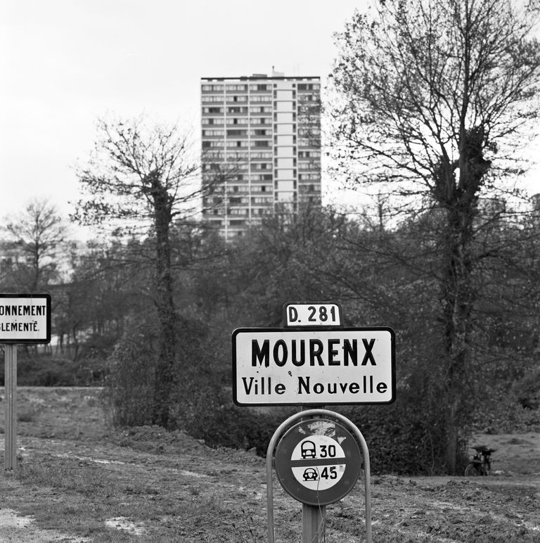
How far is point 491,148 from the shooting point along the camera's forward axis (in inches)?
871

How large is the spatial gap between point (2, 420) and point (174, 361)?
16.8 ft

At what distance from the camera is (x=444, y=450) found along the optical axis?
2228 cm

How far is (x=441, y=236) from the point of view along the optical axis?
21656mm

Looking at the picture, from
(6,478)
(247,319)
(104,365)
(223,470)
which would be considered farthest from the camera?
(247,319)

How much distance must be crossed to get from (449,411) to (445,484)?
26.8ft

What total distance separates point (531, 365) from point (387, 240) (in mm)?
4705

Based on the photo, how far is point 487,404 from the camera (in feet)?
71.6

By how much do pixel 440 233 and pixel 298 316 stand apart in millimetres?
17605

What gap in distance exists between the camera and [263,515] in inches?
325

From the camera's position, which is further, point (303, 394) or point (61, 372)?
point (61, 372)

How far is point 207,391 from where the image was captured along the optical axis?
2470 cm

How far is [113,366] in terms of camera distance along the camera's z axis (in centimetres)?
2481

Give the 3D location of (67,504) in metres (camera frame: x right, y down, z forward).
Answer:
(-2.00, 2.30, 8.48)

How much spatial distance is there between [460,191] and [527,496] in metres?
11.9

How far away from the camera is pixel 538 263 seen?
68.0 ft

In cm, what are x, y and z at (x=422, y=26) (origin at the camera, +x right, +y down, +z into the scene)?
(395, -635, 2230)

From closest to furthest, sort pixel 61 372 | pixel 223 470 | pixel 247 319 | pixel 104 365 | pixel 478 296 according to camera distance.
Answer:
pixel 223 470, pixel 478 296, pixel 104 365, pixel 247 319, pixel 61 372

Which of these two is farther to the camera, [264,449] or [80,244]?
[80,244]

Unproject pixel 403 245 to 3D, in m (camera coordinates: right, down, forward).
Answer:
(3.42, -0.68, 22.06)

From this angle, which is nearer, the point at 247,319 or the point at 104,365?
the point at 104,365

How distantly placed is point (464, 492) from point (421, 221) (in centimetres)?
1192

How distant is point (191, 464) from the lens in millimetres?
13227
